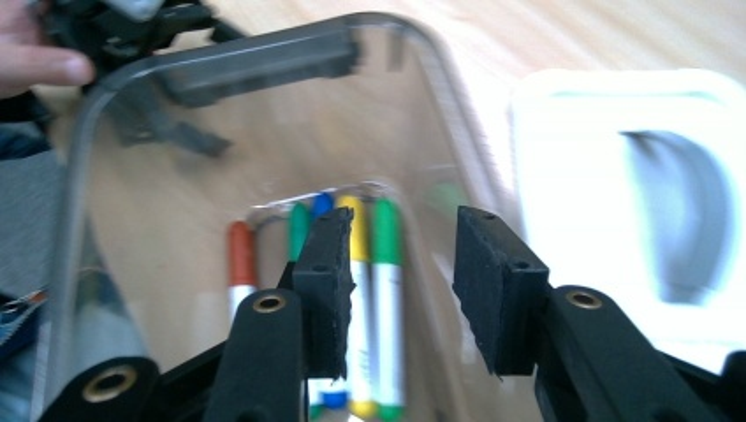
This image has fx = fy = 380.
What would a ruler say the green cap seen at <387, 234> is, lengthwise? 43 mm
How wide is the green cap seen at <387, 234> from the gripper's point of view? 18 mm
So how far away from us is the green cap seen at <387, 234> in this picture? 246 mm
